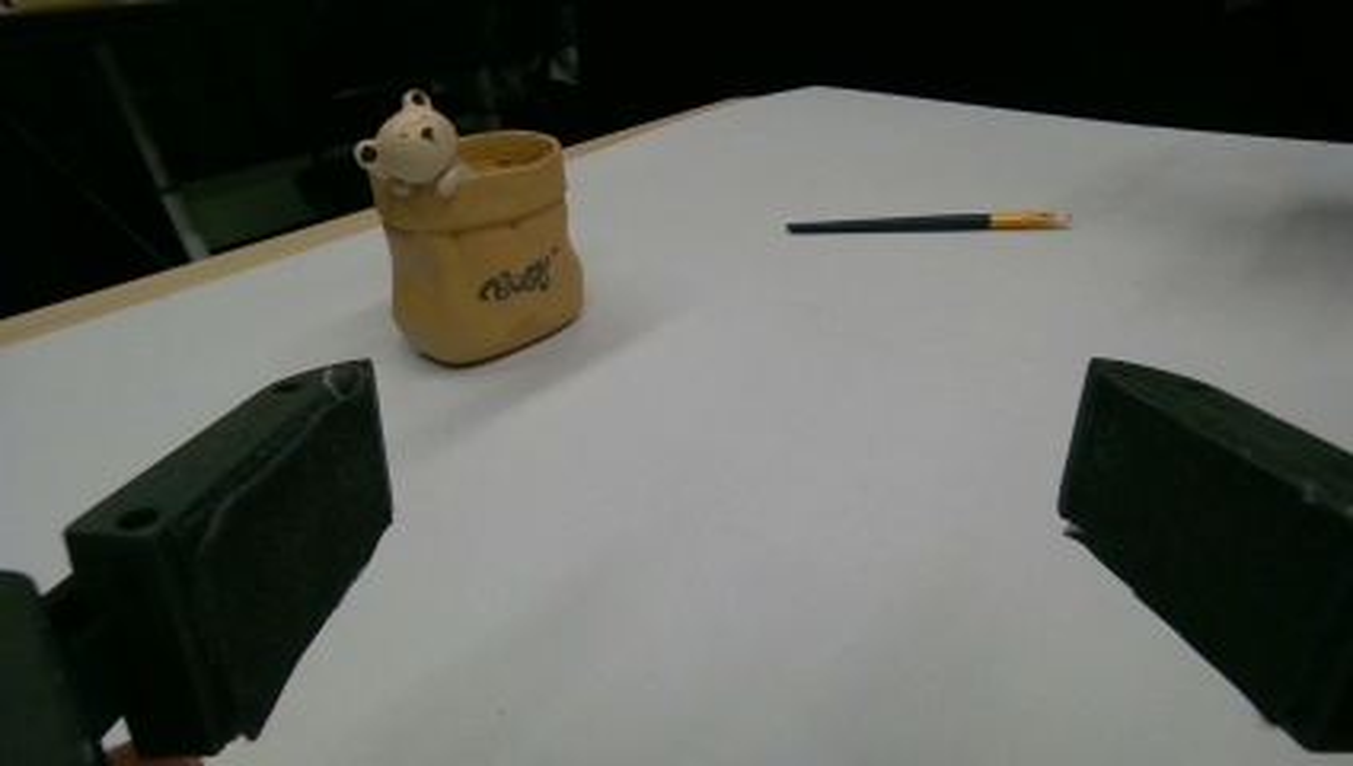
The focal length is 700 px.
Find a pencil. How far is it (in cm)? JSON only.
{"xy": [1022, 218], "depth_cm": 37.7}
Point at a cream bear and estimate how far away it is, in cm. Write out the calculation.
Position in the image: (410, 151)
Endpoints: (392, 182), (449, 122)
Size in the image = √((449 - 392)² + (182 - 122)²) = 83 px
Physical size ≈ 2.9 cm
Distance from the camera = focal length × physical size / size in the image = 700 × 2.9 / 83 = 24.5 cm
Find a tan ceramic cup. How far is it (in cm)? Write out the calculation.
Position in the image: (486, 266)
Endpoints: (393, 263), (566, 232)
Size in the image = √((566 - 393)² + (263 - 232)²) = 176 px
Physical size ≈ 7.0 cm
Distance from the camera = focal length × physical size / size in the image = 700 × 7.0 / 176 = 27.8 cm
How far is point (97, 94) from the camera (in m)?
1.286
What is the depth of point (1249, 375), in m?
0.258
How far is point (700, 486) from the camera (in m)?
0.225
